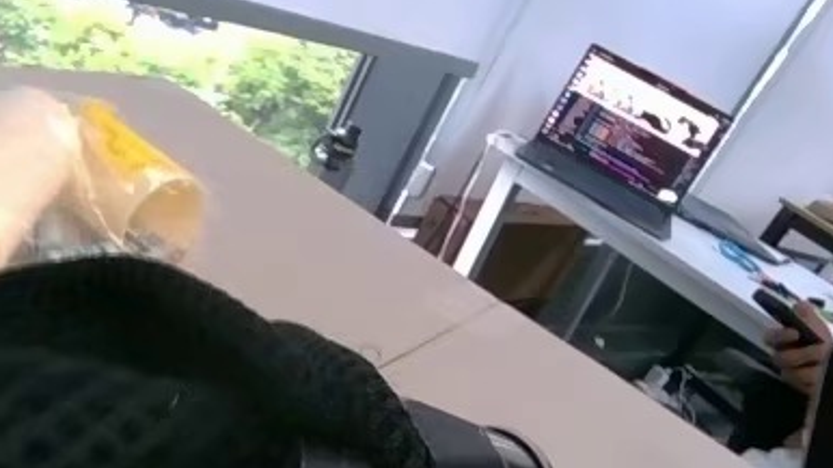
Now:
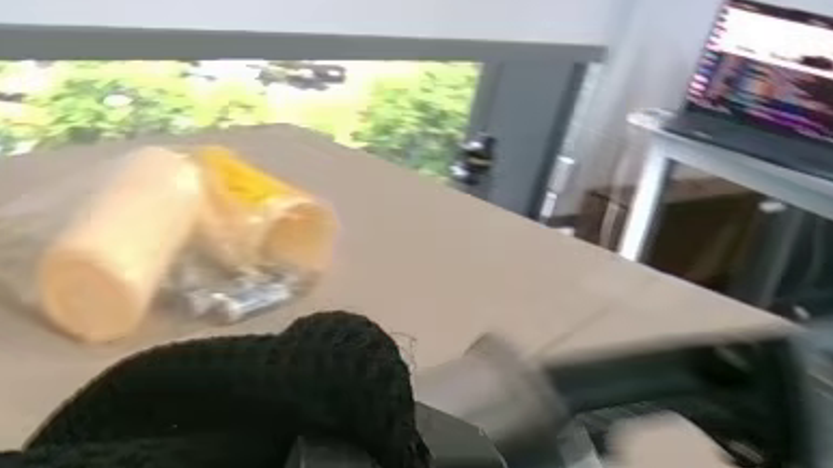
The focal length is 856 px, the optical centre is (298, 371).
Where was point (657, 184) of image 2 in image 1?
[500, 205]
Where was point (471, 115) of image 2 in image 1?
[340, 99]
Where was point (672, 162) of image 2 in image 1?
[517, 187]
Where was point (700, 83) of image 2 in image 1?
[554, 117]
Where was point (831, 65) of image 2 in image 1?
[665, 127]
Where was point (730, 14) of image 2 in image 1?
[592, 60]
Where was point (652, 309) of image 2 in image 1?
[487, 336]
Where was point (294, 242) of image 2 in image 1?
[164, 215]
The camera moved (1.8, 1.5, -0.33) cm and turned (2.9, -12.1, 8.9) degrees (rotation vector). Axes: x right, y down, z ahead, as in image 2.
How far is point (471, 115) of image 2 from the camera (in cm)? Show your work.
Same point in image 1: (340, 99)
Lens distortion: small
Corrected for the turn = (340, 99) rotated by (-2.9, 12.1, -8.9) degrees = (483, 122)
Disparity in x = 483 - 471 = 12 px
Pixels from centre = 483 - 298 = 185 px
Depth = (focal length * move right - pixels from centre * move ahead) / disparity = (856 * 1.8 - 185 * (-0.33)) / 12 = (1540.8 - (-61.05)) / 12 = 1601.85 / 12 = 133.5 cm
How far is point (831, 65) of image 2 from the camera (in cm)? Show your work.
Same point in image 1: (665, 127)
Lens distortion: too large to triangulate
Depth: about 125.6 cm
